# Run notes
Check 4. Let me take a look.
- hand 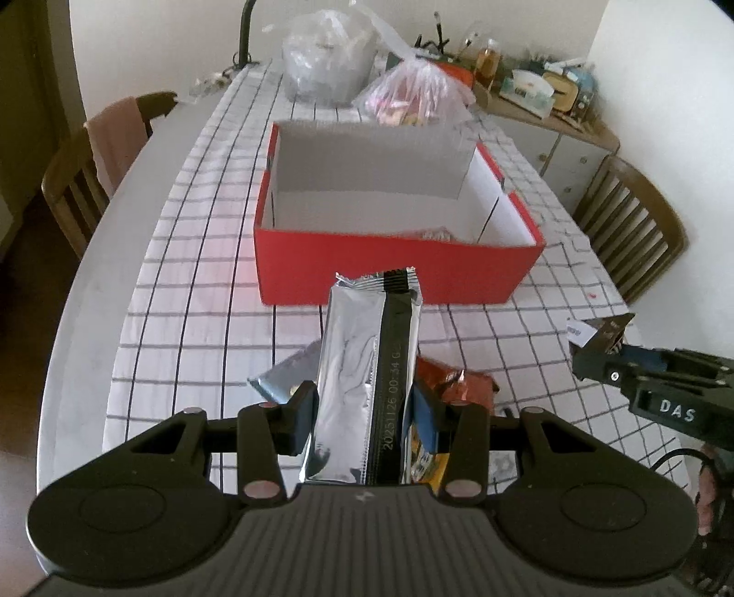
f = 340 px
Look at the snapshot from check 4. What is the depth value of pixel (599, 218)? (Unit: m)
1.008 m

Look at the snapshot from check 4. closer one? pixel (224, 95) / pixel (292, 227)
Pixel (292, 227)

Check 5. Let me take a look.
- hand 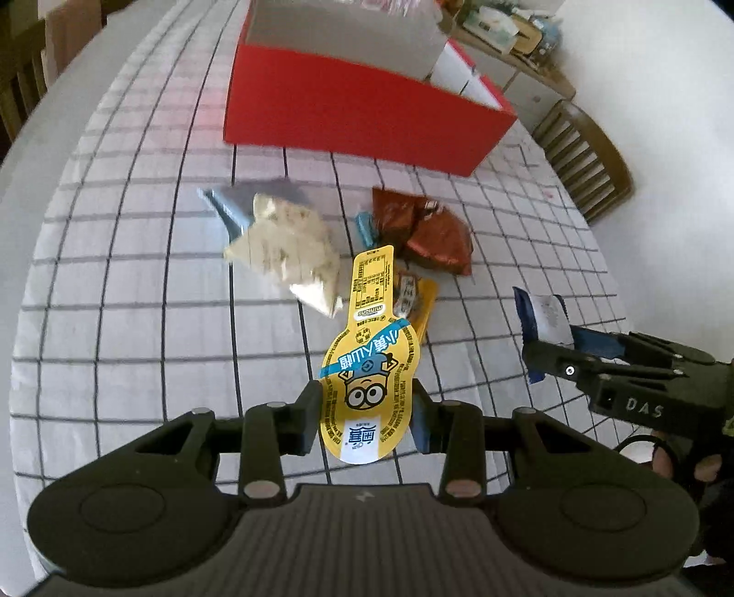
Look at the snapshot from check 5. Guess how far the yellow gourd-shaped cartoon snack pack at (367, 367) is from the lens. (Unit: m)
0.141 m

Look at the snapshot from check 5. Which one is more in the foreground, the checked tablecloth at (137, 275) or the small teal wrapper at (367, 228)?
The checked tablecloth

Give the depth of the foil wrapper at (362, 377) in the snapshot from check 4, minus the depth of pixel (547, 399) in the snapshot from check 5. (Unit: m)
-0.149 m

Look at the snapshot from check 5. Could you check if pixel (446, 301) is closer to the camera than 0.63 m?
Yes

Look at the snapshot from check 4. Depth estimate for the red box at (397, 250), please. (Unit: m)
0.286 m

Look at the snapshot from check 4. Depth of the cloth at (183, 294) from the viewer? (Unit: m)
0.336 m

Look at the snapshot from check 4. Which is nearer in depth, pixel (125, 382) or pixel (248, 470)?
Pixel (248, 470)

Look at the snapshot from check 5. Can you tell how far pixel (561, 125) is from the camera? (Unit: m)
0.965 m

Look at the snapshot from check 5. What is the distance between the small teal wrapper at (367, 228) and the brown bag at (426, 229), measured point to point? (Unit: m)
0.049 m

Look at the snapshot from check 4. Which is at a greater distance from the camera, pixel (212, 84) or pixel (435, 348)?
Pixel (212, 84)

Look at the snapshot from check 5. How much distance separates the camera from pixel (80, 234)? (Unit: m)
0.191 m

